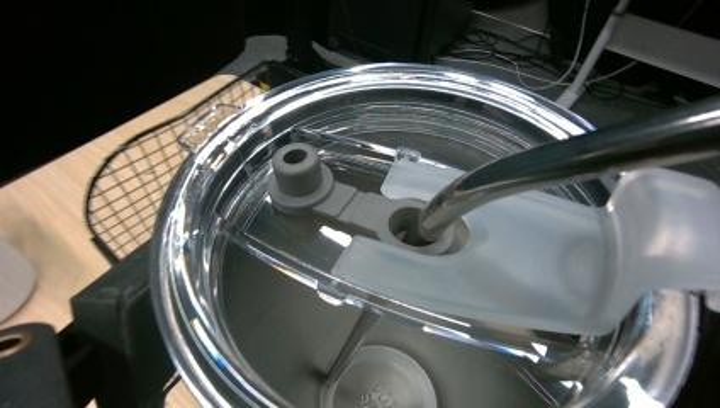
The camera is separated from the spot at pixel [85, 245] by 0.39 metres.
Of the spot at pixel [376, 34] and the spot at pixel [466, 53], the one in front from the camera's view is the spot at pixel [376, 34].
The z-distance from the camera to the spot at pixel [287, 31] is 1.65 metres.
